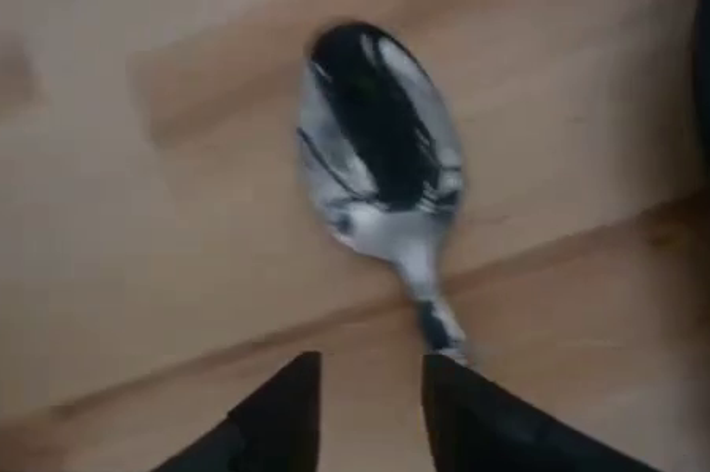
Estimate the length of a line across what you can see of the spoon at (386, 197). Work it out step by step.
Actual span: about 3.8 cm
Opposite edges: (320, 213), (464, 179)
Apparent span = sqrt((464 - 320)^2 + (213 - 179)^2) = 148 px
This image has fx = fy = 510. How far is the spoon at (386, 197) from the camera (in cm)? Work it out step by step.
Depth = focal length * actual span / apparent span = 510 * 3.8 / 148 = 13.1 cm
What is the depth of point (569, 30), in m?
0.145
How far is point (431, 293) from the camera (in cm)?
14.0
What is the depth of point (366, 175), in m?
0.132
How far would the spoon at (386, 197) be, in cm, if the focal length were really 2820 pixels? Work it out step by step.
Depth = focal length * actual span / apparent span = 2820 * 3.8 / 148 = 72.4 cm
